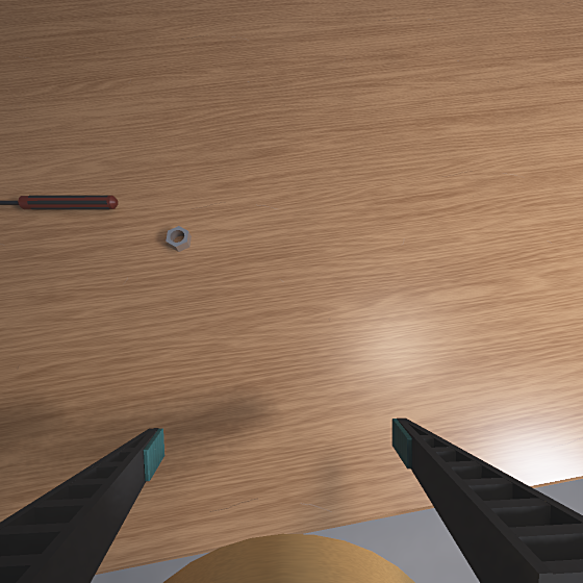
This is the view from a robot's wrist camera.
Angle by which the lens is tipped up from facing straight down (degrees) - 22°
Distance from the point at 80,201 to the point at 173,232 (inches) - 3 inches
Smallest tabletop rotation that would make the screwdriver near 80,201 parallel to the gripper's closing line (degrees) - 1°
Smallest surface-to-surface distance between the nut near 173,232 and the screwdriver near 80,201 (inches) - 2 inches
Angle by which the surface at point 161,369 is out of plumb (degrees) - 90°
